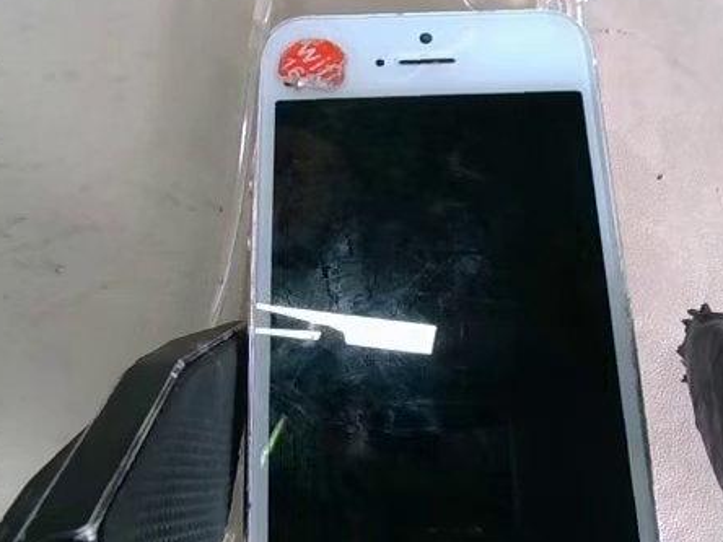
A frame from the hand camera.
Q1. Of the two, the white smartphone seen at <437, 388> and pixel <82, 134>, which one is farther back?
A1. pixel <82, 134>

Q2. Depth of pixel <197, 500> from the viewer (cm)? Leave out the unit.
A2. 8.0

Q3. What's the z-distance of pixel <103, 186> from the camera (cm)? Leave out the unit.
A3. 11.0

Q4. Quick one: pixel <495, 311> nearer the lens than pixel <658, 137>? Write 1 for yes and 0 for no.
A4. 1

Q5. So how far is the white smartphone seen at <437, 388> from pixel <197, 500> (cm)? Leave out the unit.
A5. 3.5

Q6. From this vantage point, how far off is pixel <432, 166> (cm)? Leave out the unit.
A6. 10.2

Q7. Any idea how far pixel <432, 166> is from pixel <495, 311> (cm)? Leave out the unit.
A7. 2.6

